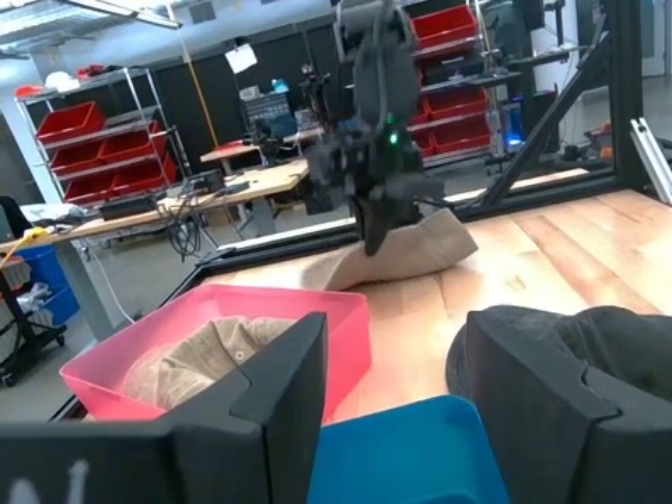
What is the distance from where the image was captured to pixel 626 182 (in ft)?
2.303

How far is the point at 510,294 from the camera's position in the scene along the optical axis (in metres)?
0.493

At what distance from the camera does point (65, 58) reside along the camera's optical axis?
4518 mm

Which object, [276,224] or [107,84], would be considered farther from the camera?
[107,84]

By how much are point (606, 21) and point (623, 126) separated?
155mm

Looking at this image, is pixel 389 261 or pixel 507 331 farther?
pixel 389 261

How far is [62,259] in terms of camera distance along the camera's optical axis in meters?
2.709

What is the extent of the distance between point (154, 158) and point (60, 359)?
169.3 centimetres

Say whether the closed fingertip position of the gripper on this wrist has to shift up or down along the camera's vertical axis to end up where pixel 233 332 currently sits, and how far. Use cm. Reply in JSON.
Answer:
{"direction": "down", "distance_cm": 5.4}

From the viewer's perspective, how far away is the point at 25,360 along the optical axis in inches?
109.65

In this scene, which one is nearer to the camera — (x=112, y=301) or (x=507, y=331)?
(x=507, y=331)

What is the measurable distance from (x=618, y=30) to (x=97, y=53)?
4955mm

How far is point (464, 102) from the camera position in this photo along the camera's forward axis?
11.484 ft

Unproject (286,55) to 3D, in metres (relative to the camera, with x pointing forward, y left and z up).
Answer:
(4.071, 0.438, 1.752)

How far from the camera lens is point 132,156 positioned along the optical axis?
3729mm

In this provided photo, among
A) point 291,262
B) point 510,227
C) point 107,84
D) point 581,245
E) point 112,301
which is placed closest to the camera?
point 581,245

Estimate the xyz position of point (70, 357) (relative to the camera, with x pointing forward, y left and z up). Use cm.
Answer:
(279.1, 159.8, -63.9)

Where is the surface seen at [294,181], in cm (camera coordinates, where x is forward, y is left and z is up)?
(209.1, 18.6, 32.3)

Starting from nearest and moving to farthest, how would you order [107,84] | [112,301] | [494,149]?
[112,301], [494,149], [107,84]

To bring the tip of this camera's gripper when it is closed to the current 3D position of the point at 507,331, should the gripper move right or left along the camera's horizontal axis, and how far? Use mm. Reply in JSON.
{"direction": "right", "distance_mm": 19}

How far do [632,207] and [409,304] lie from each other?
15.15 inches

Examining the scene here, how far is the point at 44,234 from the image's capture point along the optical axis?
2.233m

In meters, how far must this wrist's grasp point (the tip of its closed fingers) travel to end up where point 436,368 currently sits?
0.318

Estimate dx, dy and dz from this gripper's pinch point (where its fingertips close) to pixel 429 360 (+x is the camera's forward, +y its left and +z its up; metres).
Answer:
(0.313, -0.072, -0.082)

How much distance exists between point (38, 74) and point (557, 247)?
5.402 metres

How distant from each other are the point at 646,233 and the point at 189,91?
4.388 metres

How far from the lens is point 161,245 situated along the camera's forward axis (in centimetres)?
410.3
